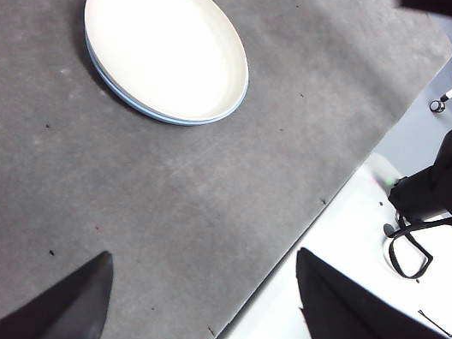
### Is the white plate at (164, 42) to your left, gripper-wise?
Yes.

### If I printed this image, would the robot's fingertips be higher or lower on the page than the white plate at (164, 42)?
Lower.

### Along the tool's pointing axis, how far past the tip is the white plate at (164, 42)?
Roughly 41.1 centimeters.

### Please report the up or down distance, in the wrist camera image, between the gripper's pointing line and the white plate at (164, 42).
Up: 4.7 centimeters.

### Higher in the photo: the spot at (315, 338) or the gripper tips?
The gripper tips.

